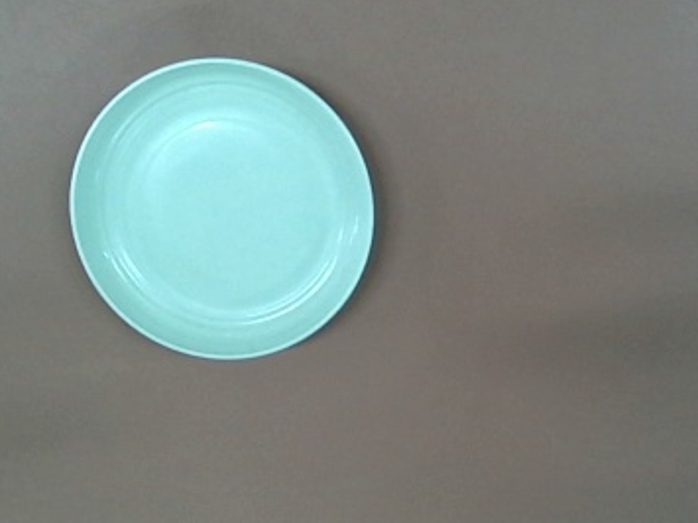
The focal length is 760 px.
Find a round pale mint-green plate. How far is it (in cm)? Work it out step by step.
Location: (223, 197)
Edges: (71, 209), (372, 209)
Size in the image = 372 - 71 = 301 px
Real size ~ 19.7 cm
Distance = focal length * real size / size in the image = 760 * 19.7 / 301 = 49.7 cm
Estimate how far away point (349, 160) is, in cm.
49.4
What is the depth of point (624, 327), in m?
0.537
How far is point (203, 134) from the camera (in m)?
0.505
